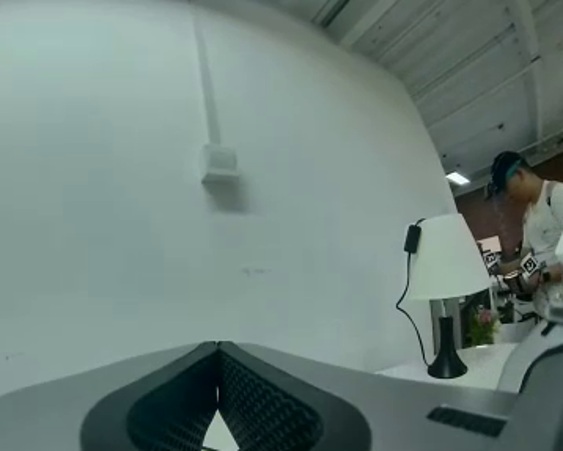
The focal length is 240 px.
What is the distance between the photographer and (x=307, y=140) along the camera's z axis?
2.676 ft

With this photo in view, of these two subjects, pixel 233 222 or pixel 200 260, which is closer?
pixel 200 260

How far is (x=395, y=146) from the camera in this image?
1.27m

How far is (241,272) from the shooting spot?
53.2 cm

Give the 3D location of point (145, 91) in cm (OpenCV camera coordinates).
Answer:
(-34.1, -36.4, 50.5)

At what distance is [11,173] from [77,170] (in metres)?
0.15

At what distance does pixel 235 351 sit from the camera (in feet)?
0.33

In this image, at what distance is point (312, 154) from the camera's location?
806mm

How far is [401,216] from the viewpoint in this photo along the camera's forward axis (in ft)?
3.50

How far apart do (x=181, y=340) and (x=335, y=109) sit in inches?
41.36

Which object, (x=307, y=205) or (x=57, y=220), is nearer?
(x=57, y=220)

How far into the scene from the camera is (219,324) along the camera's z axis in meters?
0.47

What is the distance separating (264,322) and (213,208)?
0.30 metres

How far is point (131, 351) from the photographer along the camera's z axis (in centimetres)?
34.9

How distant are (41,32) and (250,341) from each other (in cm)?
106.7

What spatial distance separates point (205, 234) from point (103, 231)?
8.61 inches

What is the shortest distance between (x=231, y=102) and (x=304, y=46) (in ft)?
2.47

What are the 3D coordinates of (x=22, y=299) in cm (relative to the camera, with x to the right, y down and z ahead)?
(-44.5, 13.9, 24.8)

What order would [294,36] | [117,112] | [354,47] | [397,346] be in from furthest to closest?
[354,47] > [294,36] > [397,346] > [117,112]

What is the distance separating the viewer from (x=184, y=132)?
542 mm

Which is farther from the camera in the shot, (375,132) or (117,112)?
(375,132)

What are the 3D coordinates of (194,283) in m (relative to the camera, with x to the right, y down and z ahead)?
(-0.177, 0.123, 0.459)

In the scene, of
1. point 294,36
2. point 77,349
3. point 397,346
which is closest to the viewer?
point 77,349
